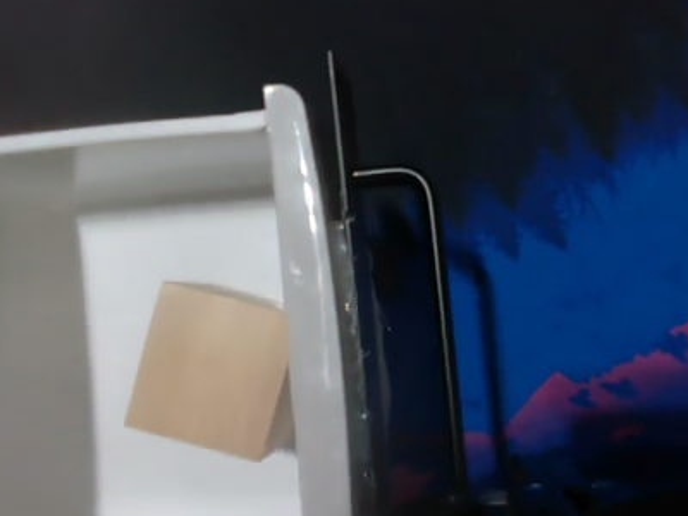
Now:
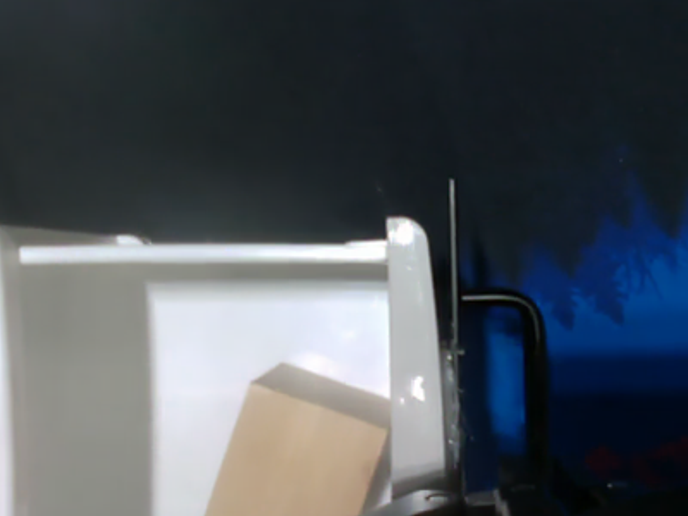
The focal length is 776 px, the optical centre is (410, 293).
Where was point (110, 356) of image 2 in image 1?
[46, 288]
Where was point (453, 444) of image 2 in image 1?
[350, 311]
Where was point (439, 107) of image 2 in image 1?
[372, 53]
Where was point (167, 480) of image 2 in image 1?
[107, 407]
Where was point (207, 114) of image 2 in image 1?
[150, 79]
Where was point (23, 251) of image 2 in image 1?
out of view
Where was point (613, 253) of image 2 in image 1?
[551, 182]
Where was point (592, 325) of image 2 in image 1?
[537, 254]
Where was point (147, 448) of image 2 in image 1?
[85, 376]
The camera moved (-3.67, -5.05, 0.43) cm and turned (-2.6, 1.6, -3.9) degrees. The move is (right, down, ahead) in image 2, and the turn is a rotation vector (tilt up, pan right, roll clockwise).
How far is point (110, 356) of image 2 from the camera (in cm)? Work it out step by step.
In image 1: (46, 288)
Lens distortion: small
Without the rotation = (46, 288) rotated by (2.6, -1.6, 3.9) degrees = (21, 227)
Shift in y = 227 - 356 = -129 px
Pixels from centre = 227 - 293 = -66 px
Depth = (focal length × move down - pixels from centre × move ahead) / shift = (776 × (-5.05) - (-66) × 0.43) / (-129) = (-3918.8 - (-28.38)) / (-129) = -3890.42 / (-129) = 30.2 cm
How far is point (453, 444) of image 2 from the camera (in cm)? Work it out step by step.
In image 1: (350, 311)
Lens distortion: small
Without the rotation = (350, 311) rotated by (2.6, -1.6, 3.9) degrees = (328, 271)
Shift in y = 271 - 444 = -173 px
Pixels from centre = 271 - 293 = -22 px
Depth = (focal length × move down - pixels from centre × move ahead) / shift = (776 × (-5.05) - (-22) × 0.43) / (-173) = (-3918.8 - (-9.46)) / (-173) = -3909.34 / (-173) = 22.6 cm
